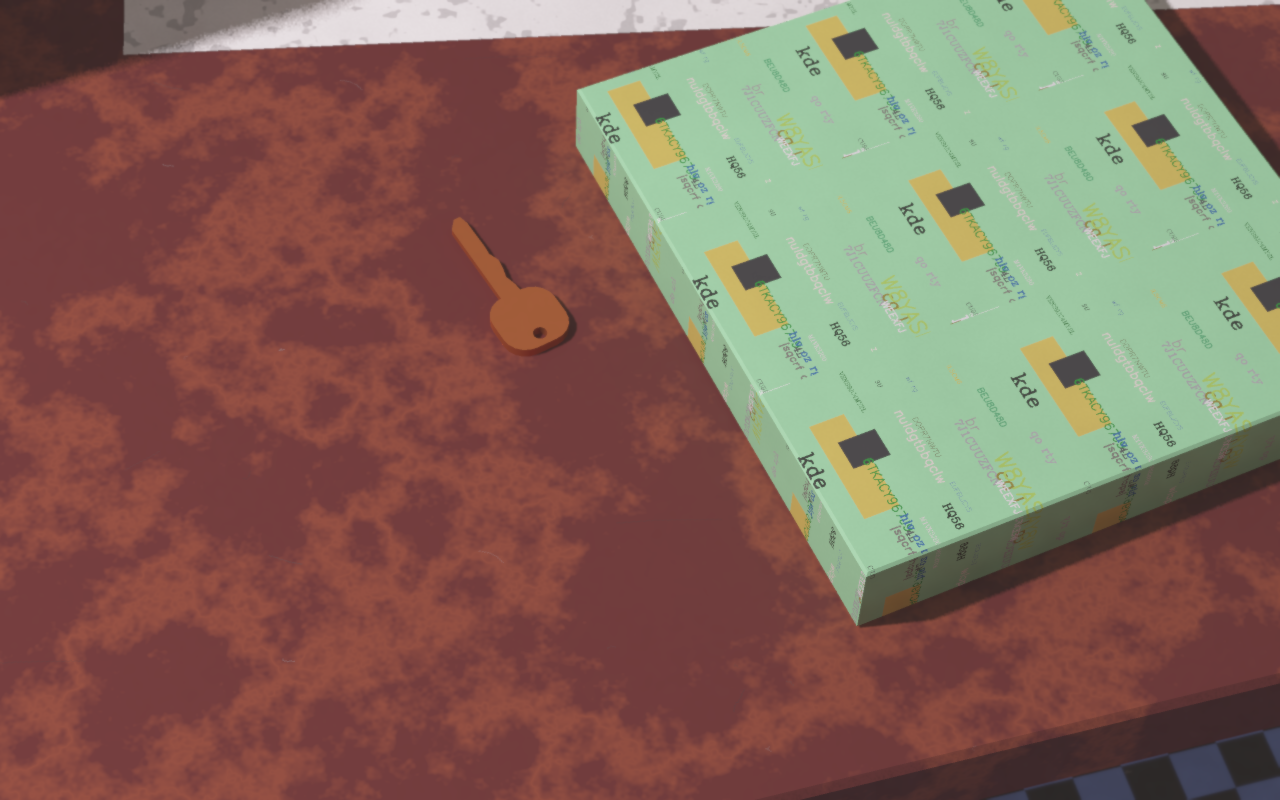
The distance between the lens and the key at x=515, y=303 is 79.2cm.
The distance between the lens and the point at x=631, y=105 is 80.5cm.
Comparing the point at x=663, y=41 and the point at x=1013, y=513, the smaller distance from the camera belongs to the point at x=1013, y=513.
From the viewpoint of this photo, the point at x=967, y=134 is 80.3cm away.
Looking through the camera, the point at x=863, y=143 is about 79.9cm away.
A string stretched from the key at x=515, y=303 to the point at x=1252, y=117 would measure 23.1cm.
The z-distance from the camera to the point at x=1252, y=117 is 84.5cm.
